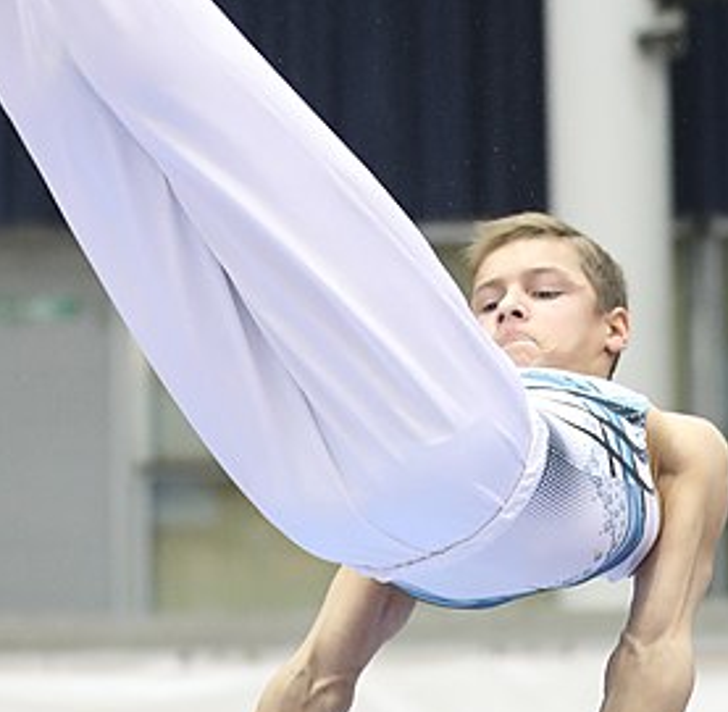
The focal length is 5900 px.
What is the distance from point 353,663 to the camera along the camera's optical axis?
31.1 feet

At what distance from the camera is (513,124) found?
87.7ft

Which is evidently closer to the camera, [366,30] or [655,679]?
[655,679]

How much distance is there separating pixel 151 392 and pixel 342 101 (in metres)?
1.58

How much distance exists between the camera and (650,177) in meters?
21.2

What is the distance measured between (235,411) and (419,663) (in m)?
8.58

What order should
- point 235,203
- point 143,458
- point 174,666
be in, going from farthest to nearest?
point 143,458 → point 174,666 → point 235,203

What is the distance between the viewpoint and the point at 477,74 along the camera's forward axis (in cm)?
2667

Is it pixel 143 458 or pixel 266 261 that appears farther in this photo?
pixel 143 458

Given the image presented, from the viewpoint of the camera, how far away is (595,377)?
962cm

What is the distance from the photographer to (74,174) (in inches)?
335

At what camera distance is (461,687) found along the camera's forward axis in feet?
56.3

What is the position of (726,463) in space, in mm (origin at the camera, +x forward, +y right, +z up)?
(9423, 579, -172)

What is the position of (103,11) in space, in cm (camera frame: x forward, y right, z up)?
(806, -36, 47)

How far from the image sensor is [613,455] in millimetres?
9053

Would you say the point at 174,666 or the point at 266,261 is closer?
the point at 266,261

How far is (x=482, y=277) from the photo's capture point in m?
9.74

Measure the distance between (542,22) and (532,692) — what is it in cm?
961

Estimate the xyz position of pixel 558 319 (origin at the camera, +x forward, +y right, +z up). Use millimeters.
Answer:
(9590, 316, 60)

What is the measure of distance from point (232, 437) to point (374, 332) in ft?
1.45

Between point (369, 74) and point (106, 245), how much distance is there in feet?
59.3

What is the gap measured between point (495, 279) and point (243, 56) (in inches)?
59.1

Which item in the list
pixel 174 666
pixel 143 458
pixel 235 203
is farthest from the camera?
pixel 143 458
